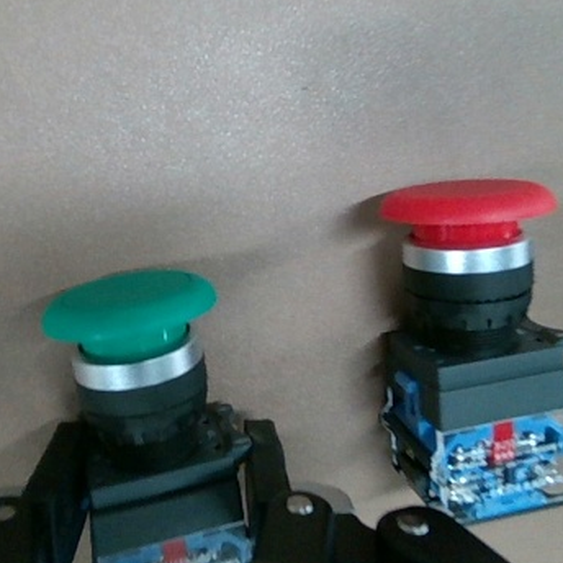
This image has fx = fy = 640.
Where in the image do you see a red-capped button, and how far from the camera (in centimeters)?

468,207, 13.6 cm

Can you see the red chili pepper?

no

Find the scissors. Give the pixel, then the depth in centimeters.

This photo doesn't show any scissors.

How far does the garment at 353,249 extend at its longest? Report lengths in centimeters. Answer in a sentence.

The camera can't see the garment from here.

